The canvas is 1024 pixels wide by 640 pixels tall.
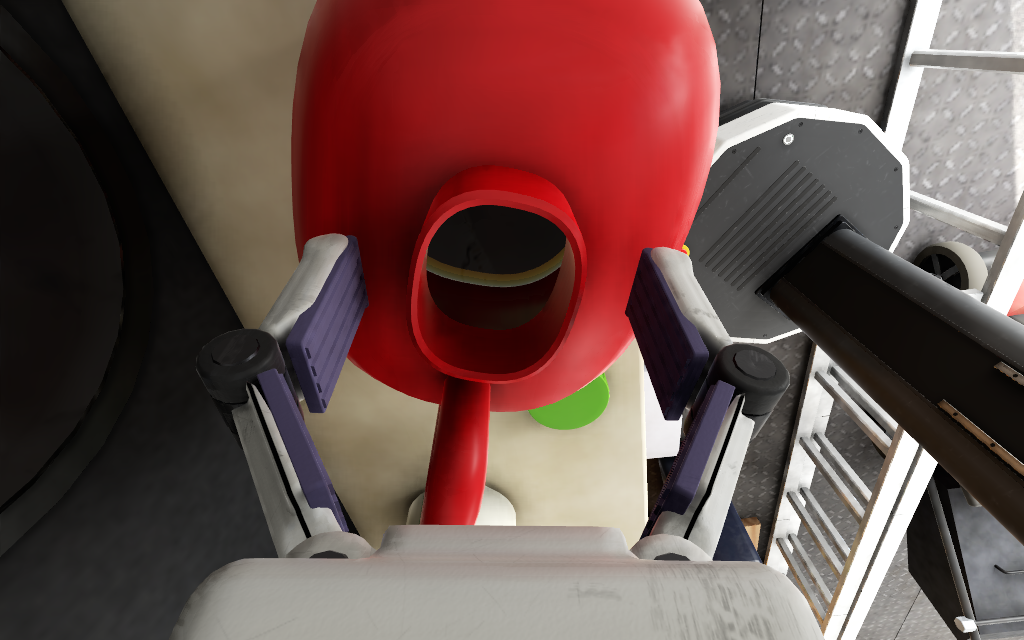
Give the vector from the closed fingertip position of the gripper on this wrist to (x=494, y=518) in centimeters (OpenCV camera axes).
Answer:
(-1.4, 20.9, 33.3)

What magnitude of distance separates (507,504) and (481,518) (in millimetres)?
47

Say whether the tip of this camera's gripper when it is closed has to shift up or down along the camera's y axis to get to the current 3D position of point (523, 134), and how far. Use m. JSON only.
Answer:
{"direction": "up", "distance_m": 0.043}

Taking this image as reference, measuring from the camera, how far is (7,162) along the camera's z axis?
0.24 meters

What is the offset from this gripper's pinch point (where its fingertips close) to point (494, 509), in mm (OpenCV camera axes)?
(-14, 203, 342)

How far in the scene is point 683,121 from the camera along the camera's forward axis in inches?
5.51

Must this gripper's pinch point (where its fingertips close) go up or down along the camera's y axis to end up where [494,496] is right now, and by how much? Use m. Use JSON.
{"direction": "down", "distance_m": 0.195}

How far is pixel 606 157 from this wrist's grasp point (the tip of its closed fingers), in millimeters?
49

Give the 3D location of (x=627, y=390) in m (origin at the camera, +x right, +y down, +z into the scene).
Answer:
(0.109, 0.067, 0.441)

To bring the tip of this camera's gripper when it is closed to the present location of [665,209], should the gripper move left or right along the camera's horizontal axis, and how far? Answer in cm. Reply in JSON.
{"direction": "right", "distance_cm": 5.2}

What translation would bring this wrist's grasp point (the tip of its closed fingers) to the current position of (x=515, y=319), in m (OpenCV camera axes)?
(0.006, 0.009, 0.167)

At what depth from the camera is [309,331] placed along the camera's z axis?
0.10 metres

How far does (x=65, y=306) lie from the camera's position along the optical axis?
26.2 centimetres

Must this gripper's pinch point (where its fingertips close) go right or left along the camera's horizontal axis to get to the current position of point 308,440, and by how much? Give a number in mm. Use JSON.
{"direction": "left", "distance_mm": 32}

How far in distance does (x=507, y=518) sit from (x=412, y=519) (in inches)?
3.84

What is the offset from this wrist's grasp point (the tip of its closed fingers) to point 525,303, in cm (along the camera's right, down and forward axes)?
(1.3, -0.2, 18.2)

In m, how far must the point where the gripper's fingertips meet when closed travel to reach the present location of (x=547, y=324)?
0.02

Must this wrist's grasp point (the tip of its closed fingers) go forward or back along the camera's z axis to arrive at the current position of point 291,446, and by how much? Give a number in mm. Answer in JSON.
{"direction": "back", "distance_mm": 57}

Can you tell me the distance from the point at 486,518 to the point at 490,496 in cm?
2.8

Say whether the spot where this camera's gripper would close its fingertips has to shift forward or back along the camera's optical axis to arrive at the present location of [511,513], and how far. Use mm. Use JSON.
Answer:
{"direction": "forward", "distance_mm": 364}
